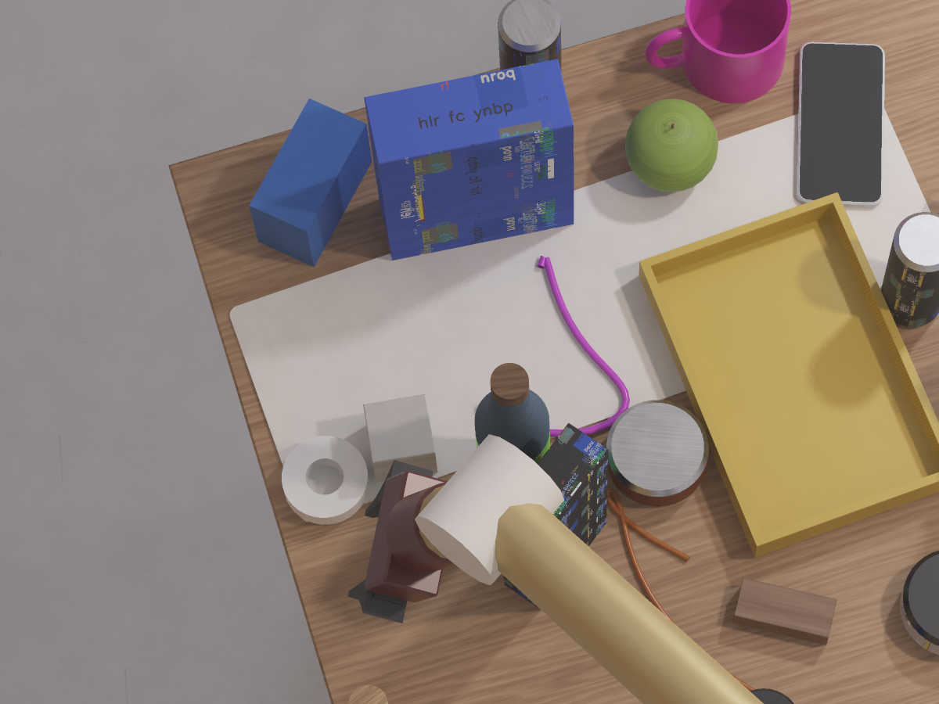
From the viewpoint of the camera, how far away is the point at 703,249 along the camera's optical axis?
272.8 centimetres

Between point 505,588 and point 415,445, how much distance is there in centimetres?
14.1

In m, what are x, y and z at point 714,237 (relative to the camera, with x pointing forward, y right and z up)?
(2.727, 0.208, 0.097)

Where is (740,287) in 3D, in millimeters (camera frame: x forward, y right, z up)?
(2742, 231, 55)

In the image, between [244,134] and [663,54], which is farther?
[244,134]

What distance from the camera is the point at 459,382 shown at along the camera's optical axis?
2723mm

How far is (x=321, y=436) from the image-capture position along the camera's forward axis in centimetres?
269.0

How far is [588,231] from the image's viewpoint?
2.77 metres

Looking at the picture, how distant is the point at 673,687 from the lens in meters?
2.17

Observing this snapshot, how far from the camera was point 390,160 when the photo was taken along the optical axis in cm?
257.2

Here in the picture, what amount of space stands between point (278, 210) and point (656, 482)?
39.1 centimetres

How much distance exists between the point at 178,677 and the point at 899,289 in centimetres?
117.7

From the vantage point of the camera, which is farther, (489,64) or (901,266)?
(489,64)

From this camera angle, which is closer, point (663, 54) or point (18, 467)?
point (663, 54)

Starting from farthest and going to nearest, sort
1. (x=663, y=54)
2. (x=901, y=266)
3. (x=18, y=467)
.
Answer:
(x=18, y=467)
(x=663, y=54)
(x=901, y=266)

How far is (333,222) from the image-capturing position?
108.86 inches

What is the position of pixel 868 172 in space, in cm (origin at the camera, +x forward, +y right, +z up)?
(277.0, 34.4, 15.5)

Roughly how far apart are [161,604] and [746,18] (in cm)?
109.5

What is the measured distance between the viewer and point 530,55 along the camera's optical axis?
269.4 cm

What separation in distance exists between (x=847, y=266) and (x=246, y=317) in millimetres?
516

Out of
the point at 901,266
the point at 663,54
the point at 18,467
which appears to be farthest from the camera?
the point at 18,467

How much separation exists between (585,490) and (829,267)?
1.192 feet

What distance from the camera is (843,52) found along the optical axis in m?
2.81
